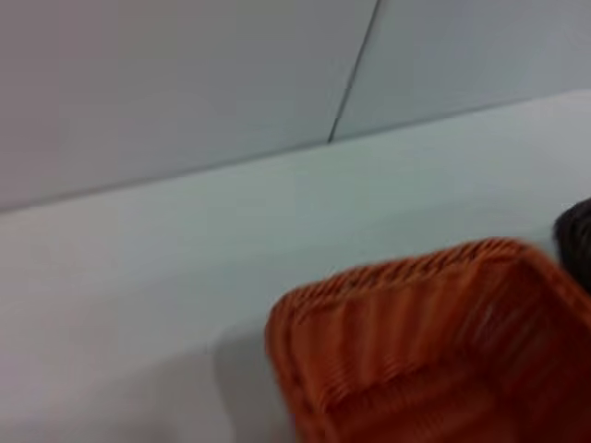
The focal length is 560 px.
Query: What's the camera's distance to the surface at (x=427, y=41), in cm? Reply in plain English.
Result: Relative to the camera, the surface at (x=427, y=41) sits at a depth of 49.4 cm.
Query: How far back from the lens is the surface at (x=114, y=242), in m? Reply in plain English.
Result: From where the picture was taken, the surface at (x=114, y=242) is about 0.401 m away.
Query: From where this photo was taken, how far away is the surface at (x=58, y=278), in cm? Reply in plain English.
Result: From where the picture was taken, the surface at (x=58, y=278) is about 37.2 cm away.
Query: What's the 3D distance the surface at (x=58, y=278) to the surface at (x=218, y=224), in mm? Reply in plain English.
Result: The surface at (x=218, y=224) lies at a distance from the surface at (x=58, y=278) of about 119 mm.
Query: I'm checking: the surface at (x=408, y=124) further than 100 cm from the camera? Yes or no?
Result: No
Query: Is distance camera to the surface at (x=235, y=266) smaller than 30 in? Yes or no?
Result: Yes
